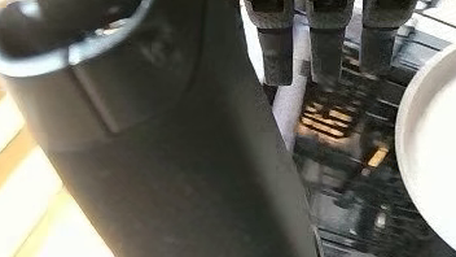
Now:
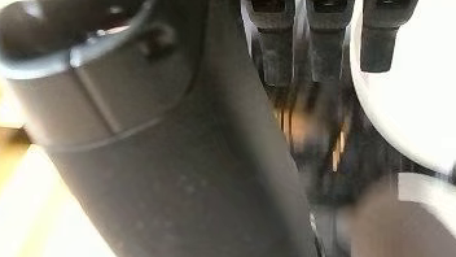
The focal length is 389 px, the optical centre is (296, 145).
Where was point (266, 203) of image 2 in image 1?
on the gripper
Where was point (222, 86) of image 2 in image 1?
on the gripper
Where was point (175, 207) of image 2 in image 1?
on the gripper
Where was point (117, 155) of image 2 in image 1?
on the gripper
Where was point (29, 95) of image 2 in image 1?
on the gripper
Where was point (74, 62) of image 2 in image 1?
on the gripper
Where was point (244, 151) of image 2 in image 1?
on the gripper
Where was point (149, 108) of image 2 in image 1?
on the gripper
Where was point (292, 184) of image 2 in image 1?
on the gripper
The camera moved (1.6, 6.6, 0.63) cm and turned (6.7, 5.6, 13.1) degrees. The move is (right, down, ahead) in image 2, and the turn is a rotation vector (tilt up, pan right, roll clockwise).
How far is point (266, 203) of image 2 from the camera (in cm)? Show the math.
In image 1: it moves with the camera, so can't triangulate
Depth by eye: about 6.4 cm
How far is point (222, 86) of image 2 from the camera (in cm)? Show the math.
In image 1: it moves with the camera, so can't triangulate
Depth by eye: about 5.4 cm
